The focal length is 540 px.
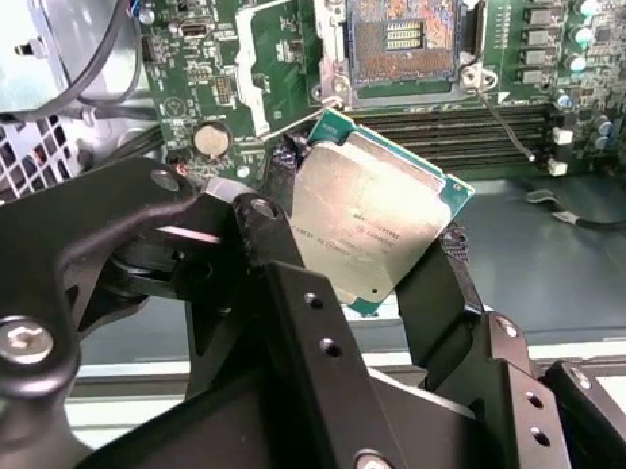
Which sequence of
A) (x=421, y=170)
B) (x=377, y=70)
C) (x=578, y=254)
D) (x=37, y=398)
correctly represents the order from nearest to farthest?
(x=37, y=398) < (x=421, y=170) < (x=578, y=254) < (x=377, y=70)

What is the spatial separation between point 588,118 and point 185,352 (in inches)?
10.07

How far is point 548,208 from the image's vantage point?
1.011 feet

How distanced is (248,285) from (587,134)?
28.5 centimetres

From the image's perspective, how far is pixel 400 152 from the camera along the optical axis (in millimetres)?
140

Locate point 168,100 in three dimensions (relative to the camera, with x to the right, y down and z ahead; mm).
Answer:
(-83, -77, 311)

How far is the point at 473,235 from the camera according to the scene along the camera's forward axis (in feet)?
0.968

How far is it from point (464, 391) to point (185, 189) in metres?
0.069

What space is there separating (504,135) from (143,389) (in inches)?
9.39

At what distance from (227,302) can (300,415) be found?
0.156 feet

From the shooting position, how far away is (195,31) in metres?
0.279

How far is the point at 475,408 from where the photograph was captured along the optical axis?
0.098 metres

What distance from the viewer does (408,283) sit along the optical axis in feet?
0.502

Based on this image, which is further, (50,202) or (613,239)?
(613,239)

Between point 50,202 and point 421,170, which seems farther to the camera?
point 421,170

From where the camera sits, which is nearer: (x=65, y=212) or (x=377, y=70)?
(x=65, y=212)

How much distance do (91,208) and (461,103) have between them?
258 mm

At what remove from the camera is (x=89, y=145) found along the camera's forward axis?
34.7 centimetres

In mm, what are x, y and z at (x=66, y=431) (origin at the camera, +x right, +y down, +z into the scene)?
(-30, 24, 64)

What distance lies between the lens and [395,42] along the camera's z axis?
0.285m

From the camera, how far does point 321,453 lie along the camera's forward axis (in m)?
0.063

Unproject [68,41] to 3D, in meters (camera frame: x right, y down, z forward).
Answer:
(-0.139, -0.110, 0.307)

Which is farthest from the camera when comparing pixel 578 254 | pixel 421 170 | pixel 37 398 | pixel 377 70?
pixel 377 70
